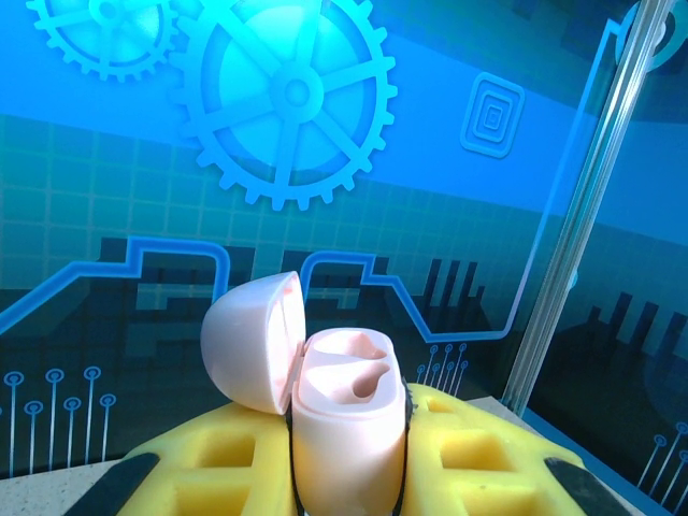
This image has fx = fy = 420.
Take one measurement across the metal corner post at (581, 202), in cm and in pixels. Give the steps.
True size ~ 4.9 cm
Edge pixels: (572, 199), (598, 208)
Size in pixels = sqrt((598 - 572)**2 + (208 - 199)**2) = 28 px
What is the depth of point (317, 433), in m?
0.066
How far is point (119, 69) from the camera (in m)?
0.415
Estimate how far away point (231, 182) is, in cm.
50.4
